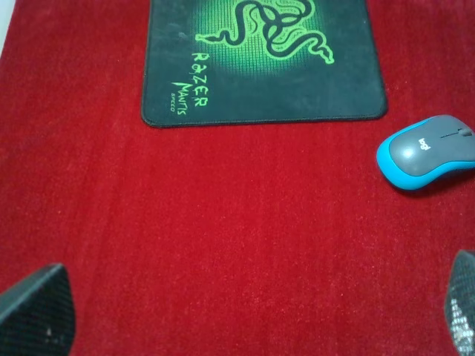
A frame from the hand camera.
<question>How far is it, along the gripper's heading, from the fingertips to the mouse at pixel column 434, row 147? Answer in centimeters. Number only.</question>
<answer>26.6</answer>
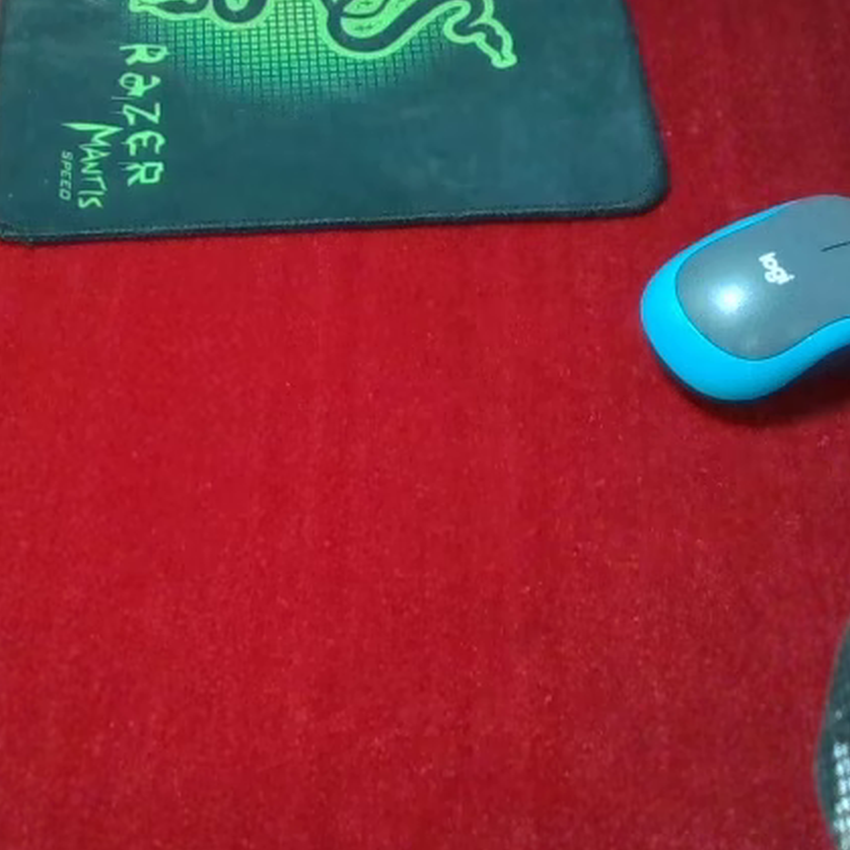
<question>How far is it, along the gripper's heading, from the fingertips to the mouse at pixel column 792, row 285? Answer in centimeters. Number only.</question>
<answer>25.7</answer>
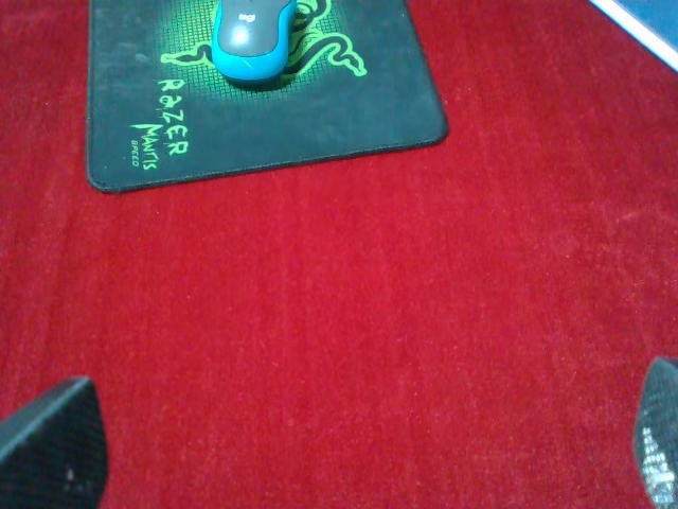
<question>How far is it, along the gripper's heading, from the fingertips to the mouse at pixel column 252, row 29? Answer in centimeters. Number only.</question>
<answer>37.5</answer>
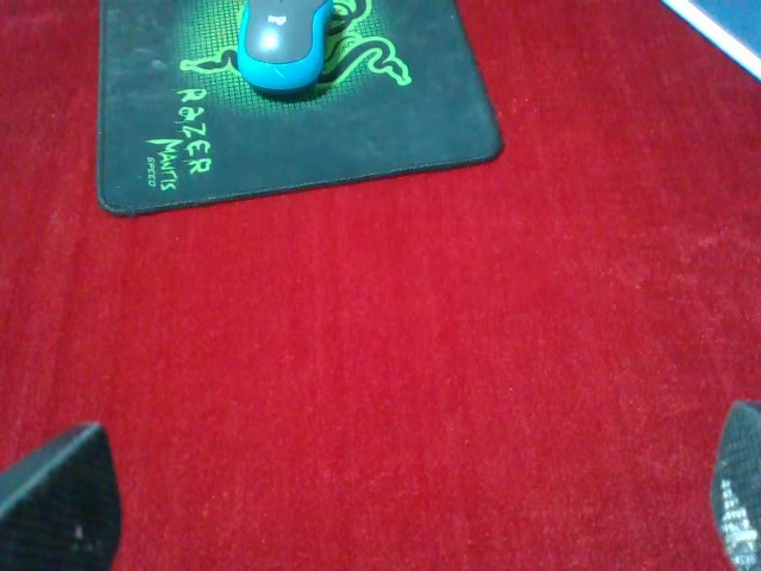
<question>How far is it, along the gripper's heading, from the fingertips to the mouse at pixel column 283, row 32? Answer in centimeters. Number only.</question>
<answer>37.5</answer>
